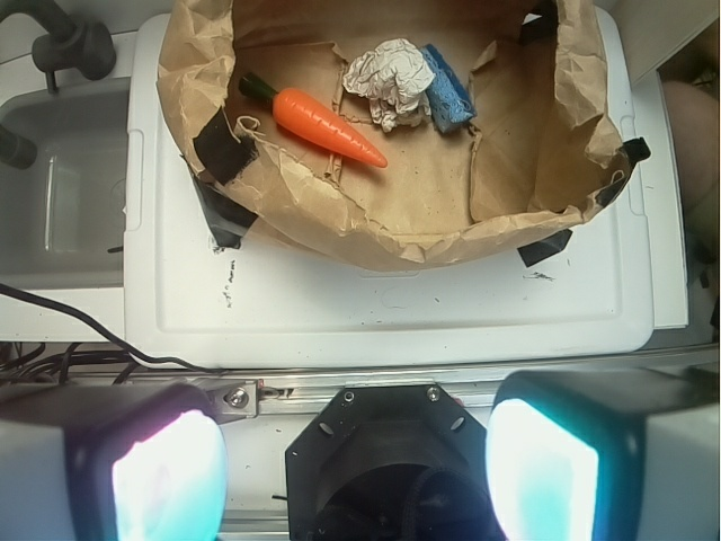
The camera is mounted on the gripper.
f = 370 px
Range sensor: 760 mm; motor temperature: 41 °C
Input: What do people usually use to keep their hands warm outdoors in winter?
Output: Gloves or mittens
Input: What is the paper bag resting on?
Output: A white plastic lid or bin
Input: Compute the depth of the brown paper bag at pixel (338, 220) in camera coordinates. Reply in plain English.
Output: That's 0.163 m.
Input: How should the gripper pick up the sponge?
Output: Close on it gently, since a sponge is soft and squashes easily.
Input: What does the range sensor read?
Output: 760 mm
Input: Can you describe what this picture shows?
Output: A robot's gripper is in front of an open brown paper bag holding an orange carrot, a crumpled whitish wad and a blue sponge, with a grey sink off to the left.
